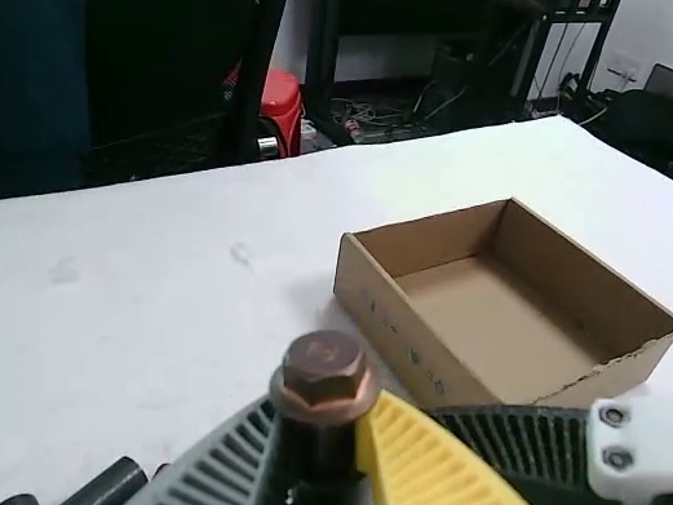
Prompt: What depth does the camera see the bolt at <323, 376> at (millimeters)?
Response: Approximately 112 millimeters

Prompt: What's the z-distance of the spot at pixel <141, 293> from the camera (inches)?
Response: Approximately 18.6 inches

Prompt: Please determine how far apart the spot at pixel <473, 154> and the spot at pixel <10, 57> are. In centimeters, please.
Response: Approximately 53.1 centimeters

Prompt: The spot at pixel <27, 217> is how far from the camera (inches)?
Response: Approximately 21.5 inches

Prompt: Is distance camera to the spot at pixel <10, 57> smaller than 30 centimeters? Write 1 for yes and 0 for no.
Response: 0

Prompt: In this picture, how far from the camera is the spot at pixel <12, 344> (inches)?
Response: Approximately 16.6 inches

